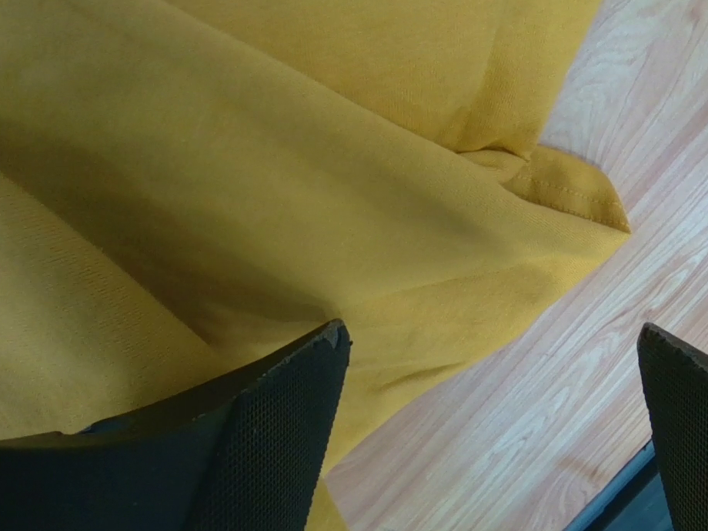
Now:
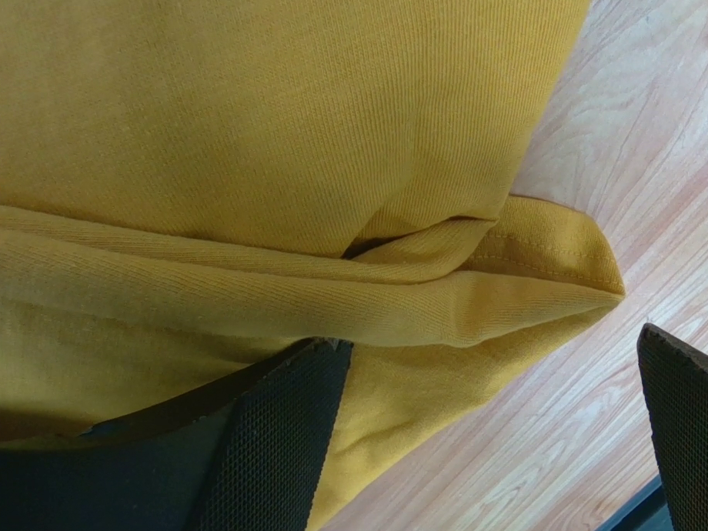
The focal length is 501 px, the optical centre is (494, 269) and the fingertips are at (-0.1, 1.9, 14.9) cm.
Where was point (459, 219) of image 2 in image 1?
[499, 150]
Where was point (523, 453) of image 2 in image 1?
[533, 397]
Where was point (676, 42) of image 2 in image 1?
[668, 14]
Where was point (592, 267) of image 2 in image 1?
[603, 211]
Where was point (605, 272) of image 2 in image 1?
[613, 215]
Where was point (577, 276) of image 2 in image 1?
[590, 217]
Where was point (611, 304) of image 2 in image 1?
[616, 243]
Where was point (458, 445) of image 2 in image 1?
[476, 380]
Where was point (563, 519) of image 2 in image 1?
[562, 483]
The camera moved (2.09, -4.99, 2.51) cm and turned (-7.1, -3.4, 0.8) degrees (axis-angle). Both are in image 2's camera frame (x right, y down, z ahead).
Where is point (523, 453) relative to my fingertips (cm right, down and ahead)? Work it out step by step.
Match in image 1: (533, 397)
Lens distortion: small
With the camera's turn undone = (533, 397) rotated by (7.1, 3.4, -0.8) degrees = (563, 332)
Shift in y = 332 − 453 = -121 px
Pixels from centre = 332 − 269 = 63 px
Depth = (focal length × move down − pixels from centre × move ahead) / shift = (501 × (-4.99) − 63 × 2.51) / (-121) = (-2499.99 − 158.13) / (-121) = -2658.12 / (-121) = 22.0 cm
Right of the camera = (x − centre x) × depth / focal length = (523 − 494) × 22.0 / 501 = 1.3 cm
Down from the camera = (y − centre y) × depth / focal length = (453 − 269) × 22.0 / 501 = 8.1 cm
From the fingertips = (right, down, depth) − fingertips = (1.3, 8.1, 22.0) − (-0.1, 1.9, 14.9) = (1.4, 6.2, 7.1) cm
Between the fingers? no
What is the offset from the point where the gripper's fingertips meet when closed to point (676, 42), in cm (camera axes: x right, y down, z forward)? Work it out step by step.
Match in image 1: (668, 14)
Lens distortion: small
With the camera's turn undone = (668, 14) rotated by (7.1, 3.4, -0.8) degrees = (713, -80)
Shift in y = -80 − 42 = -122 px
Pixels from centre = -80 − 269 = -349 px
Depth = (focal length × move down − pixels from centre × move ahead) / shift = (501 × (-4.99) − (-349) × 2.51) / (-122) = (-2499.99 − (-875.99)) / (-122) = -1624 / (-122) = 13.3 cm
Right of the camera = (x − centre x) × depth / focal length = (676 − 494) × 13.3 / 501 = 4.8 cm
Down from the camera = (y − centre y) × depth / focal length = (42 − 269) × 13.3 / 501 = -6.0 cm
From the fingertips = (right, down, depth) − fingertips = (4.8, -6.0, 13.3) − (-0.1, 1.9, 14.9) = (4.9, -7.9, -1.6) cm
Between the fingers? no
